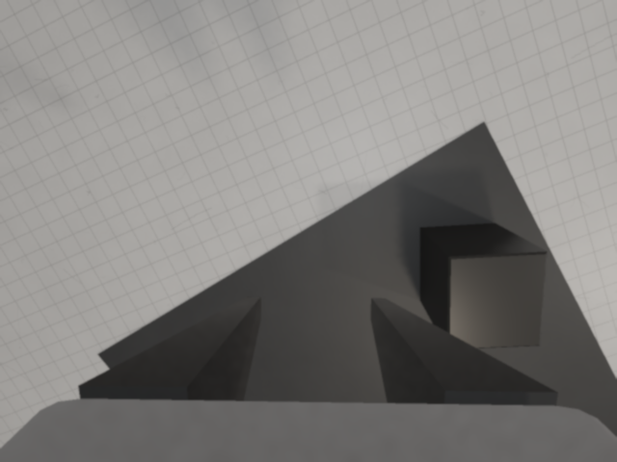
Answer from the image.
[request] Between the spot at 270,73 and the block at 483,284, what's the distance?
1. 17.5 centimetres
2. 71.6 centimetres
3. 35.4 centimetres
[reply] 1.
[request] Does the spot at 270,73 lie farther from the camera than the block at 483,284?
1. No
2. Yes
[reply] 2.
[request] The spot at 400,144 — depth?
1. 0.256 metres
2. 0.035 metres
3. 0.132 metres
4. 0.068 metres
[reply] 1.
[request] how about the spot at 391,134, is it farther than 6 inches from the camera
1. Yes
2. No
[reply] 1.
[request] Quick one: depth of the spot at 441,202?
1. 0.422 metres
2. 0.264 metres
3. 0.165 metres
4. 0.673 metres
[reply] 2.
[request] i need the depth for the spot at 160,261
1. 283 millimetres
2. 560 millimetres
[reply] 1.
